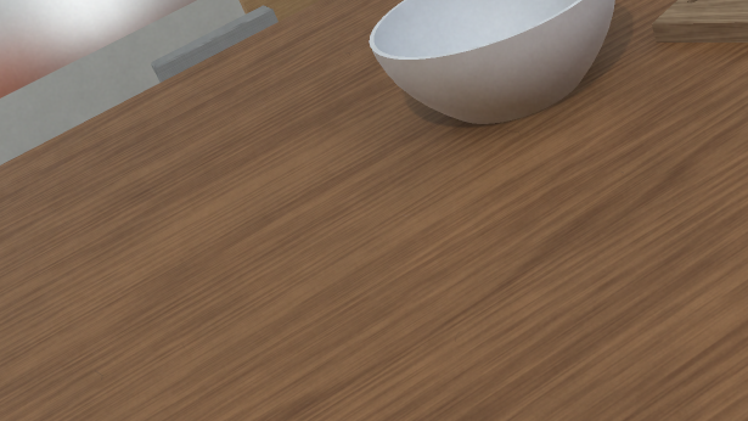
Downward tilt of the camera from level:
28 degrees
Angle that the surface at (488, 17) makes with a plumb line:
30 degrees
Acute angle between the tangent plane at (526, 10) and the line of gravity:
32 degrees
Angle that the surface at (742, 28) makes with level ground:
88 degrees
